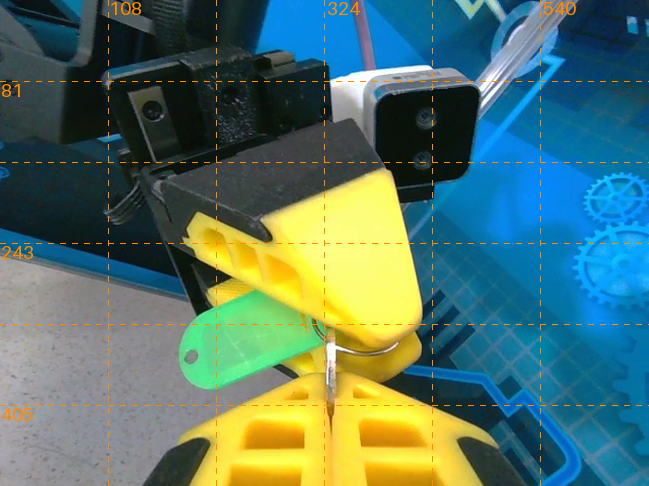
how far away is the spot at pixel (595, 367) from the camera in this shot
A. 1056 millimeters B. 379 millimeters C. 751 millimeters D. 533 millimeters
D
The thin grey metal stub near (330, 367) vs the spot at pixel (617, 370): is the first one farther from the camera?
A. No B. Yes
A
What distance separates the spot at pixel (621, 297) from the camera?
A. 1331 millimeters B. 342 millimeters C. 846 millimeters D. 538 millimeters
D
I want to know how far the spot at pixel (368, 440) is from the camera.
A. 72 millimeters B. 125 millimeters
A
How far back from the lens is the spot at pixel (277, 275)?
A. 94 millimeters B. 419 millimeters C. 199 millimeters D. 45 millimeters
A
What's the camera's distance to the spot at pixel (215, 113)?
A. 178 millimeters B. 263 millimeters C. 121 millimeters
C
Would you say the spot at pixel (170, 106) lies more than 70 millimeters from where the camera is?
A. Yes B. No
A
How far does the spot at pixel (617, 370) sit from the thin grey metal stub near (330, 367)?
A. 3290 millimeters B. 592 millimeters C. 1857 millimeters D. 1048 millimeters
B
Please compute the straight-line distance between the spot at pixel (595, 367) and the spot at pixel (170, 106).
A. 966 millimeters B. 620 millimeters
B
